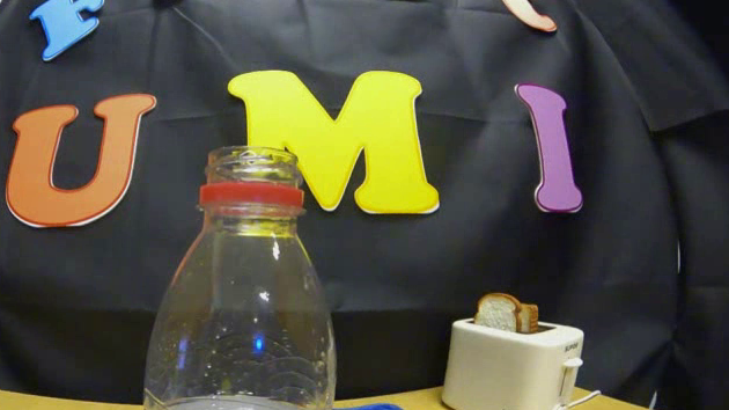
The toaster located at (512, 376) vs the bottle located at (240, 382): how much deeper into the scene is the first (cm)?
approximately 31.8 cm

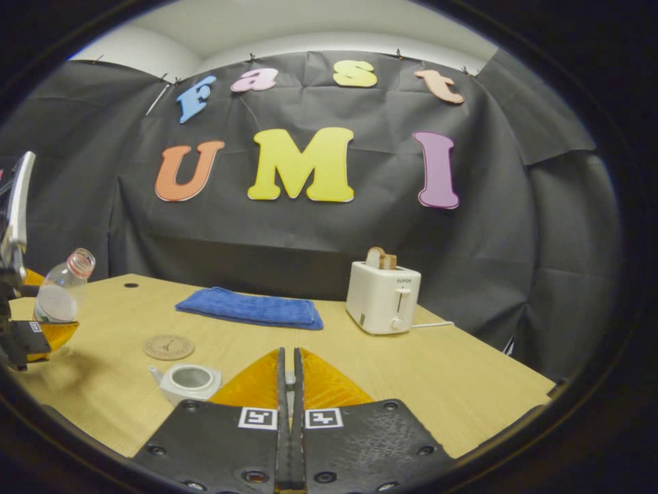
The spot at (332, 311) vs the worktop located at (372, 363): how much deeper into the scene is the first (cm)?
approximately 28.2 cm

